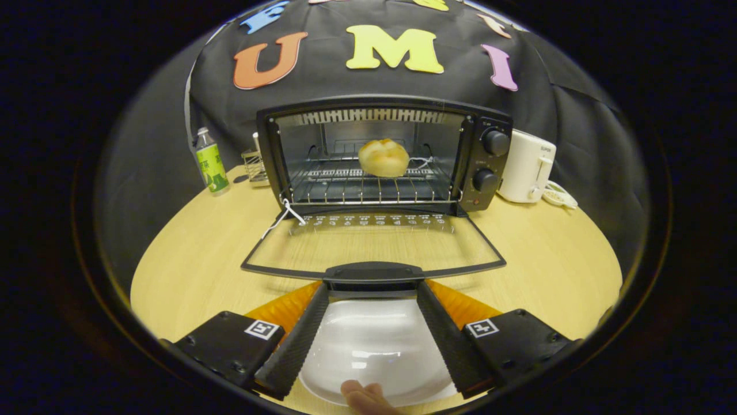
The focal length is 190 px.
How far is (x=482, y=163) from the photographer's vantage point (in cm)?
20.7

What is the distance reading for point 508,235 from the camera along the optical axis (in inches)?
9.59

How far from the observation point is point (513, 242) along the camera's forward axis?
0.229 metres

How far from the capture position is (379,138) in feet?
1.289

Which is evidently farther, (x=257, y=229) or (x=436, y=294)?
(x=257, y=229)

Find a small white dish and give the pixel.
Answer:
(559, 196)

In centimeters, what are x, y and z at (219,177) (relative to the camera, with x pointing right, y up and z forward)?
(-37.7, 10.6, 33.8)

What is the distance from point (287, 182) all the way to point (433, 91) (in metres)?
0.584

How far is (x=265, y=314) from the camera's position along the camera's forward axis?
0.083 m

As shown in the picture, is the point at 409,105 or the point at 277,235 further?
the point at 277,235

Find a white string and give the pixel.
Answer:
(287, 210)

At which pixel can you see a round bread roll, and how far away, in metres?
(383, 157), 0.215 metres

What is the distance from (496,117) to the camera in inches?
6.48

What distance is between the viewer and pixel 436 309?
9.8 centimetres

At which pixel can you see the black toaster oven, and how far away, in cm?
[486,161], 20.4 cm

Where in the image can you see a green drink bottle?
[211, 164]

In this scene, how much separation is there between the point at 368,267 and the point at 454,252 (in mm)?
130

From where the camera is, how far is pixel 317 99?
0.528ft

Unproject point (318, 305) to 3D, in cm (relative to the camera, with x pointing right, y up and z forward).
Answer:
(-3.8, -7.3, 11.4)

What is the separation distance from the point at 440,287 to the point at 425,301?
0.017 metres

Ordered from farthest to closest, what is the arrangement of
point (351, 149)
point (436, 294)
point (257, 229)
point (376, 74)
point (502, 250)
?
point (376, 74)
point (351, 149)
point (257, 229)
point (502, 250)
point (436, 294)

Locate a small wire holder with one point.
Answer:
(256, 166)

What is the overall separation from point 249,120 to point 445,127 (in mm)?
634
